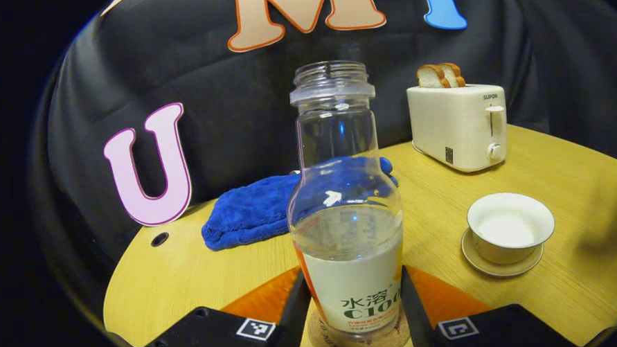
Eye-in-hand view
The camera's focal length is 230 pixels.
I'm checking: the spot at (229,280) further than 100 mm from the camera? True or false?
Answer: True.
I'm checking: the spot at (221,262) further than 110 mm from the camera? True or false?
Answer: True.
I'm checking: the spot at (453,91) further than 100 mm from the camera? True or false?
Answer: True.
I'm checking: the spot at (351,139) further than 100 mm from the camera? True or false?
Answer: False.
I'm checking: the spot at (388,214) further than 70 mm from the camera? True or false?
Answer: True.
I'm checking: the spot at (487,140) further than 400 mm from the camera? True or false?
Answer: False.
